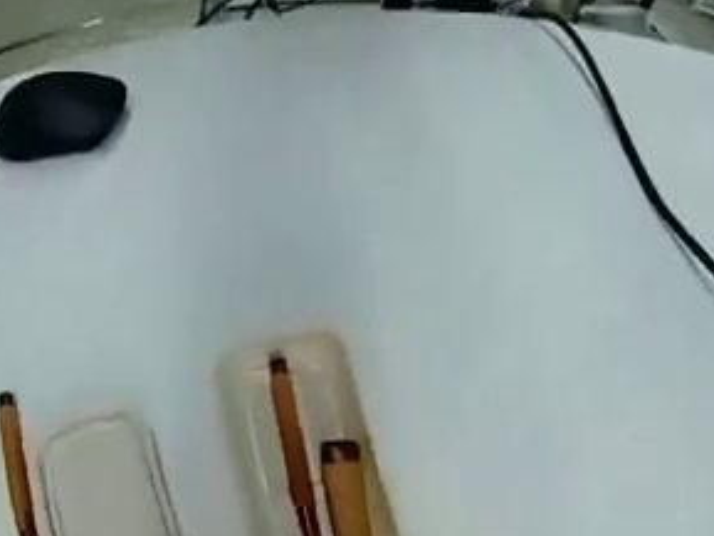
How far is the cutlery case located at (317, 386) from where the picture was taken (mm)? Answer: 204mm.
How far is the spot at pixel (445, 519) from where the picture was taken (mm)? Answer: 183mm.
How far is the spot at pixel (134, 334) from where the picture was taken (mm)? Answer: 219mm.
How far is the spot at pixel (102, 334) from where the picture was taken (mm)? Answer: 218mm.
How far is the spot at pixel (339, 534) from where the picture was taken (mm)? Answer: 169mm.
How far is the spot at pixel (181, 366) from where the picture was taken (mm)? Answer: 212mm.
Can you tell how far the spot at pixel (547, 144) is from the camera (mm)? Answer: 310mm.
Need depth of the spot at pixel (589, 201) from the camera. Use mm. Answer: 286mm.
